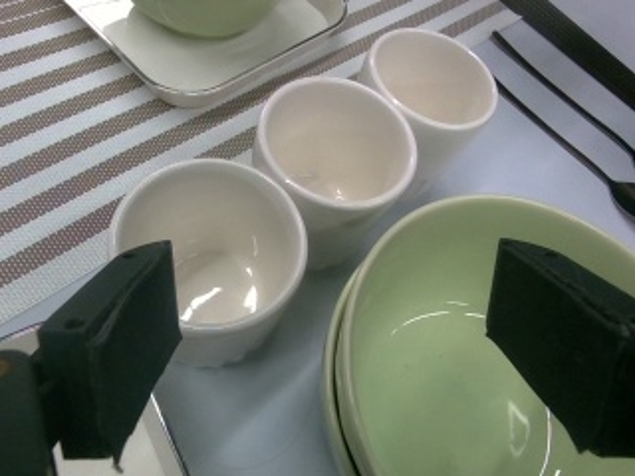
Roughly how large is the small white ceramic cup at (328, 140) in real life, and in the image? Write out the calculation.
Physical size ≈ 6.4 cm
Opposite edges: (297, 80), (372, 222)
Size in the image = sqrt((372 - 297)^2 + (222 - 80)^2) = 161 px
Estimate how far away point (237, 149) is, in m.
0.24
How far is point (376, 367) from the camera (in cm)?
16.7
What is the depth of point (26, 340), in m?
0.15
